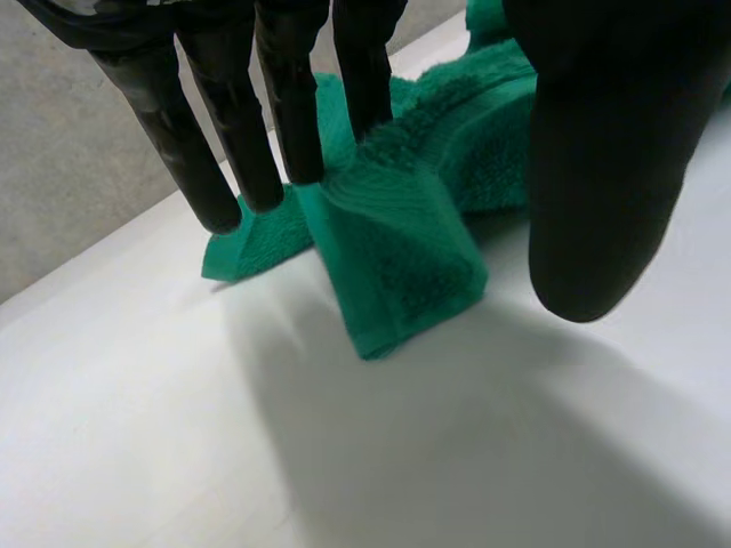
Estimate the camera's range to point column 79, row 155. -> That's 21.7 in.
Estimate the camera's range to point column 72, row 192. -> That's 22.1 in.
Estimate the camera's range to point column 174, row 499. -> That's 6.0 in.
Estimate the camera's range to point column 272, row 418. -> That's 6.4 in.
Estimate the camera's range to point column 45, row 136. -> That's 20.9 in.
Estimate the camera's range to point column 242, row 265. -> That's 10.1 in.
